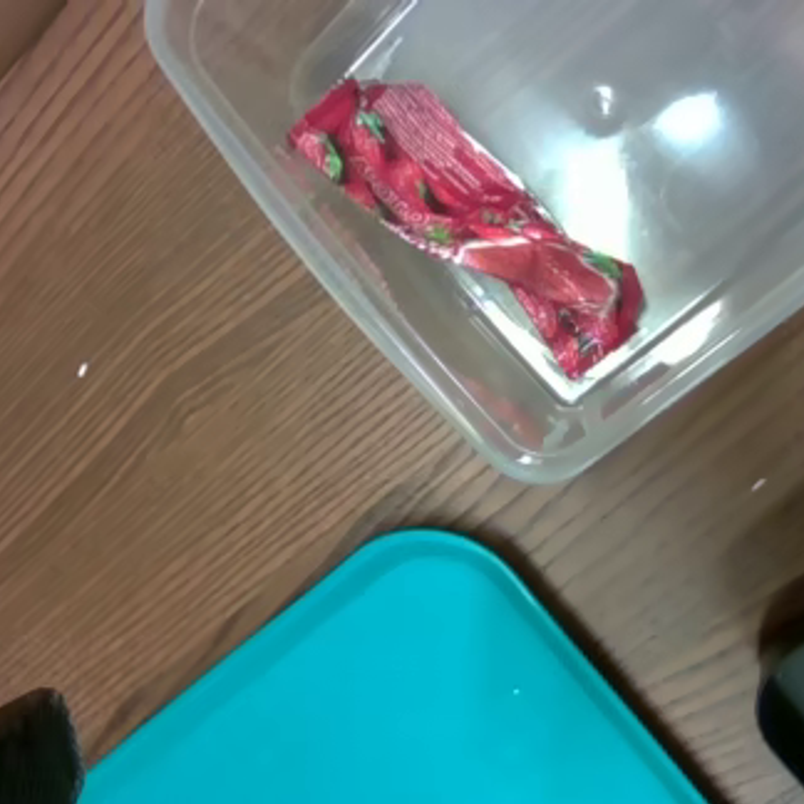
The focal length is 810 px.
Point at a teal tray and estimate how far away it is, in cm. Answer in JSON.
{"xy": [405, 753], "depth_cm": 35.4}
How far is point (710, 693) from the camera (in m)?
0.323
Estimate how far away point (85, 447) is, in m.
0.374
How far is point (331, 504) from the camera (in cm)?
35.0
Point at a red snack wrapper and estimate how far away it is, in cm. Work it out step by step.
Pixel: (378, 135)
Endpoints: (330, 92), (623, 341)
Apparent size = sqrt((623 - 330)^2 + (341 - 92)^2) = 385 px
Actual size: about 13.2 cm
Distance = focal length * actual size / apparent size = 810 * 13.2 / 385 = 27.8 cm
